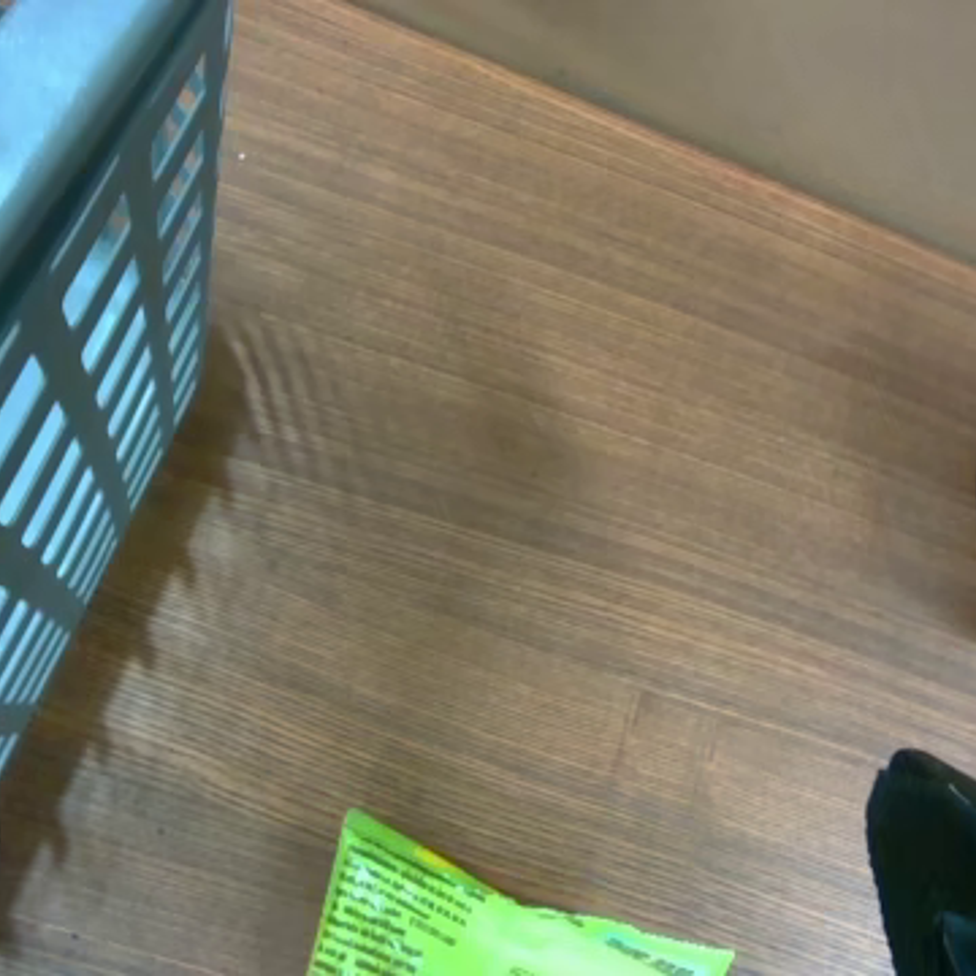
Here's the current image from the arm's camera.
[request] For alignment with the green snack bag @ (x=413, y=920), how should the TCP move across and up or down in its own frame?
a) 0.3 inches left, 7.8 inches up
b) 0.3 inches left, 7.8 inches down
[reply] b
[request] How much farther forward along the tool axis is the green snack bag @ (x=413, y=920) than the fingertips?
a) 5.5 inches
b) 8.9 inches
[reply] a
